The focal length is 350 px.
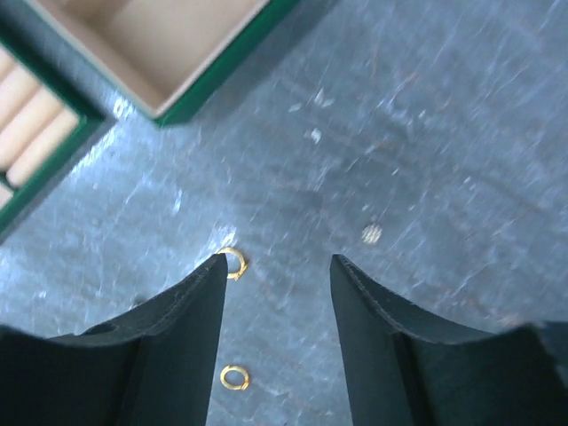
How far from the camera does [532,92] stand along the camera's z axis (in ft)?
0.781

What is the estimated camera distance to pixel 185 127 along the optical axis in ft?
0.758

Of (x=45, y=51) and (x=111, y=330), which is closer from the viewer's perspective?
(x=111, y=330)

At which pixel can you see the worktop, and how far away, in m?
[426, 133], 0.242 m

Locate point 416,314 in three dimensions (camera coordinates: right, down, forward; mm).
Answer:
(32, 24, 83)

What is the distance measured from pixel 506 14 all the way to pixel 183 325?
269 millimetres

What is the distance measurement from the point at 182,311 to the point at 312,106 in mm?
181

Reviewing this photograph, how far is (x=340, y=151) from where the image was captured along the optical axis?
24.2cm

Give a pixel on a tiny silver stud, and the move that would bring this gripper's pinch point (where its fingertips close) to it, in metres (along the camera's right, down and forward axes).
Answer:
[371, 233], offset (0.069, -0.006, 0.112)

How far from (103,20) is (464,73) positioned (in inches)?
9.14

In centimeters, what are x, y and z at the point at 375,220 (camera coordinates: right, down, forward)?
(6.9, 0.5, 25.8)

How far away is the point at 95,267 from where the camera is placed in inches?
10.05

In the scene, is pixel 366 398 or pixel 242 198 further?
pixel 242 198

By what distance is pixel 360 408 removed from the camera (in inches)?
3.69

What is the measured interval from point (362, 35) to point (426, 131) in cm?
7.8

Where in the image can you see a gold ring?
(233, 264)

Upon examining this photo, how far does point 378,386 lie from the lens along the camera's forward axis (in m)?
0.077

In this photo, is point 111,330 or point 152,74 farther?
point 152,74

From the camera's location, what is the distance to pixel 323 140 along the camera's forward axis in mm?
239

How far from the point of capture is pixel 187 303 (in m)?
0.092
